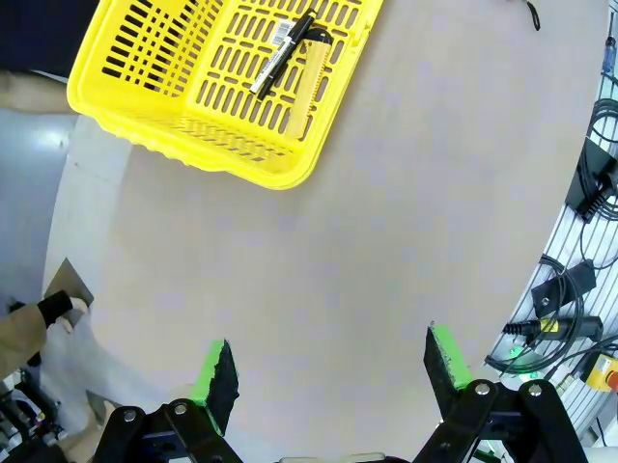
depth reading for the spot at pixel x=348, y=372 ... 468 mm
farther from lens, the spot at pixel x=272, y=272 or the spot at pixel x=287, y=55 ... the spot at pixel x=272, y=272
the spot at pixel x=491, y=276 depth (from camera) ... 419 mm
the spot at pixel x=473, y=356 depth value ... 438 mm
